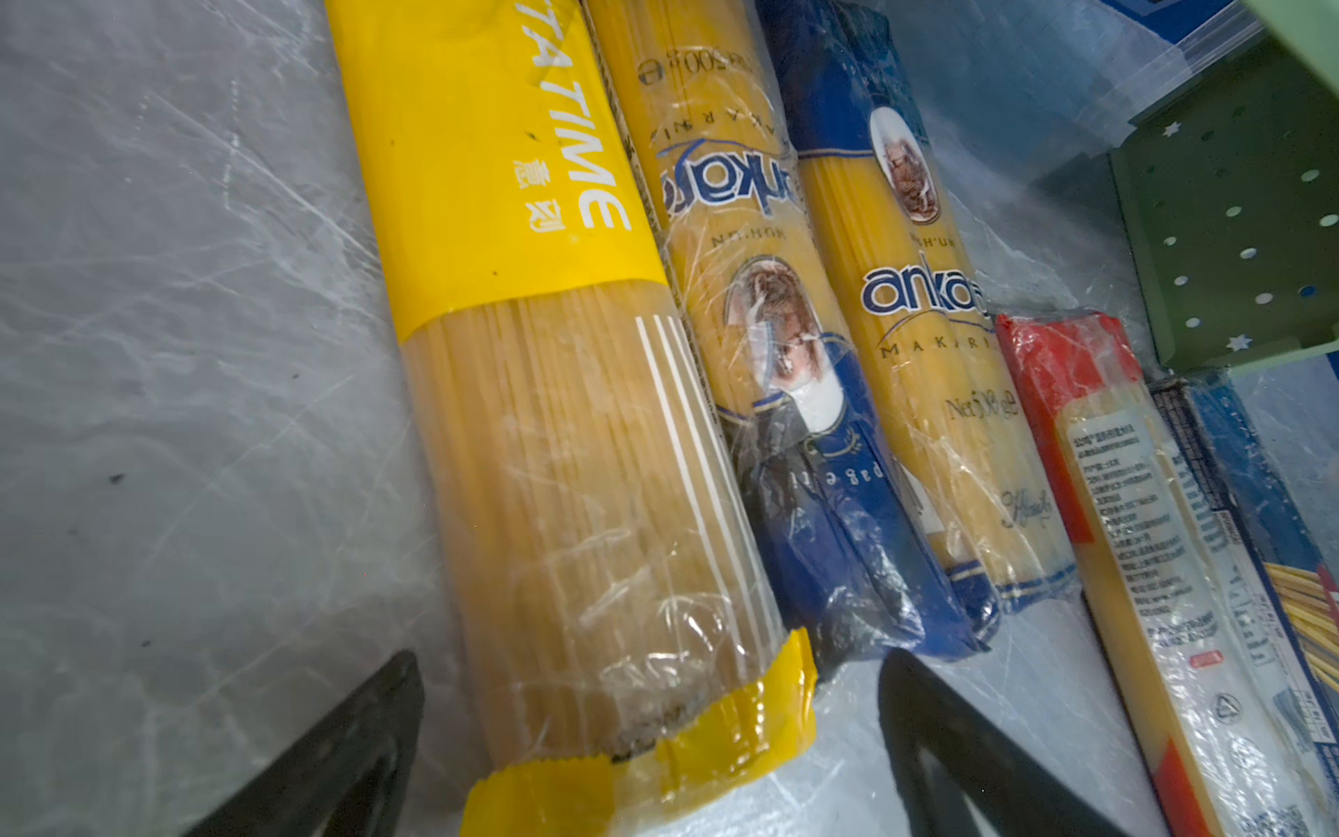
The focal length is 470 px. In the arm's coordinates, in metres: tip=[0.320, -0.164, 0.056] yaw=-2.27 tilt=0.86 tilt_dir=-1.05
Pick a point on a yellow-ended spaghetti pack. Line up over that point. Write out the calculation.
Yellow-ended spaghetti pack: at (644, 678)
Going straight down, the gripper lands at: (632, 673)
Gap right in the picture ≈ 0.003 m
Gap up in the picture ≈ 0.000 m
Picture right, in the arm's axes = (cos(yaw), sin(yaw)) = (cos(-2.27), sin(-2.27)) = (-0.644, -0.765)
Picture up, in the arm's axes = (-sin(yaw), cos(yaw)) = (0.765, -0.644)
Move = gap right × picture right + gap up × picture up = 0.003 × (-0.644, -0.765) + 0.000 × (0.765, -0.644) = (-0.002, -0.002) m
Goal = tip + move = (0.320, -0.164) + (-0.002, -0.002) = (0.318, -0.166) m
Distance to move = √((-0.002)² + (-0.002)²) = 0.003 m
Lined up already (within 0.02 m)? 0.003 < 0.02, so yes
